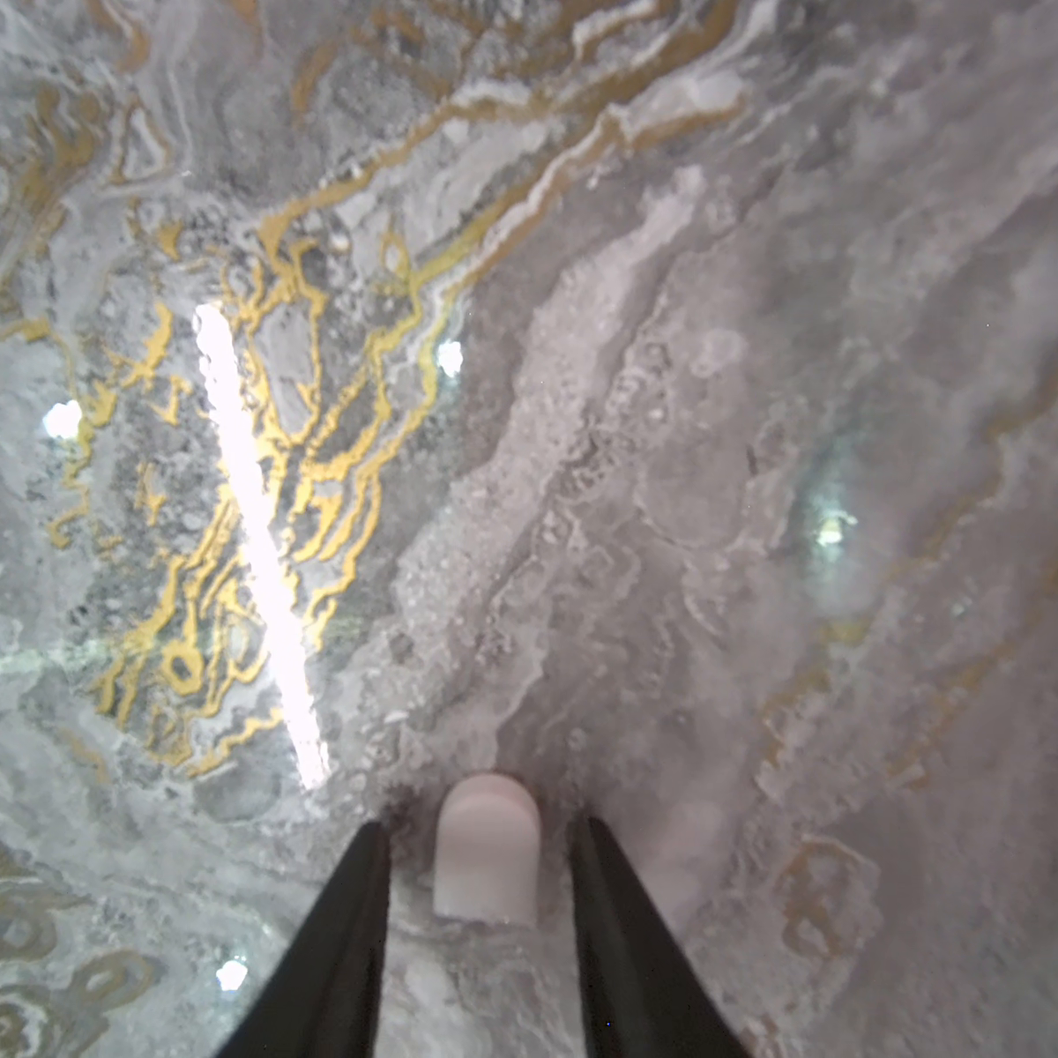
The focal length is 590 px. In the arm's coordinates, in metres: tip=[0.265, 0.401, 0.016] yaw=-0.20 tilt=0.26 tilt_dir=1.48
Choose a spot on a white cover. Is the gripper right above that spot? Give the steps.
White cover: at (486, 853)
Going straight down, the gripper lands at: (478, 858)
Offset right in the picture ~ 0.001 m
Offset up in the picture ~ 0.003 m
Picture right, in the arm's axes = (cos(yaw), sin(yaw)) = (cos(-0.20), sin(-0.20)) = (0.980, -0.199)
Picture up, in the arm's axes = (-sin(yaw), cos(yaw)) = (0.199, 0.980)
Move = offset right * picture right + offset up * picture up = 0.001 * (0.980, -0.199) + 0.003 * (0.199, 0.980) = (0.002, 0.003) m
New position = tip + move = (0.265, 0.401) + (0.002, 0.003) = (0.267, 0.404) m
Length of the move = sqrt(0.002**2 + 0.003**2) = 0.004 m
Lined up (within 0.02 m)? 0.004 < 0.02, so yes
